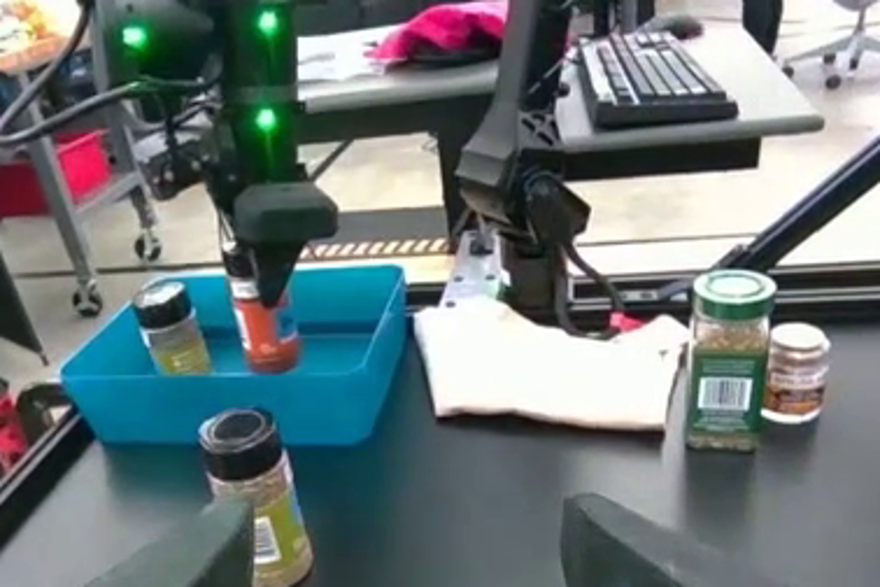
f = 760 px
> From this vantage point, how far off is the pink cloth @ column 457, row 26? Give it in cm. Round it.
94cm.
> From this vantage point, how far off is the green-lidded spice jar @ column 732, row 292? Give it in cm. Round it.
44cm.
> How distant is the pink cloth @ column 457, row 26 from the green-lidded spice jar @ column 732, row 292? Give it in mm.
642mm.
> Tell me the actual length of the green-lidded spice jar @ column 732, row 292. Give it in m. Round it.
0.11m.
